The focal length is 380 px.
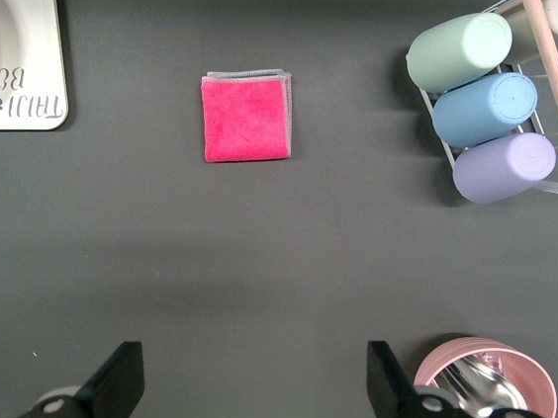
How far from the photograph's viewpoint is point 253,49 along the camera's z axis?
0.53 meters

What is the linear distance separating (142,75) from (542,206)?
23.98 inches

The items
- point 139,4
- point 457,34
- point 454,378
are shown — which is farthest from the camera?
point 454,378

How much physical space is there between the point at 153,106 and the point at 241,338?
37.8cm

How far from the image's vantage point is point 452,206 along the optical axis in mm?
567

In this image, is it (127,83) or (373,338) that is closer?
(127,83)

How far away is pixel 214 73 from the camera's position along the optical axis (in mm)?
527

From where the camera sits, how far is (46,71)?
1.747ft

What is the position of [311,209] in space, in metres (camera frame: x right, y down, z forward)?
(0.047, 0.000, 0.568)

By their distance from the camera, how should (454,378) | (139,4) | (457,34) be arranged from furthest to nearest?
(454,378) > (139,4) > (457,34)

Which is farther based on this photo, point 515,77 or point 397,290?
point 397,290

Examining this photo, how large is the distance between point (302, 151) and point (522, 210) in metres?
0.34

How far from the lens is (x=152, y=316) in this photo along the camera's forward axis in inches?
23.64

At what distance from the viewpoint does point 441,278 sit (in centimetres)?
58.7

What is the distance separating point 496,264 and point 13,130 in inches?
29.38

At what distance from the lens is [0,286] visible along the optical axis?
593mm

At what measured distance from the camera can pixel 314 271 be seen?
23.06 inches

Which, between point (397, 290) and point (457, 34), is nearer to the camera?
point (457, 34)

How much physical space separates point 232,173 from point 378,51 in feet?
0.86

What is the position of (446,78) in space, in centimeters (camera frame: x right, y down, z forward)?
(18.8, -14.6, 43.3)

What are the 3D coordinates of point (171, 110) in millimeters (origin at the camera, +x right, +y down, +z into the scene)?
(-152, -140, 543)

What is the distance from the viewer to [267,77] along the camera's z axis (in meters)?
0.52

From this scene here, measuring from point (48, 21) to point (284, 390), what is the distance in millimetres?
653
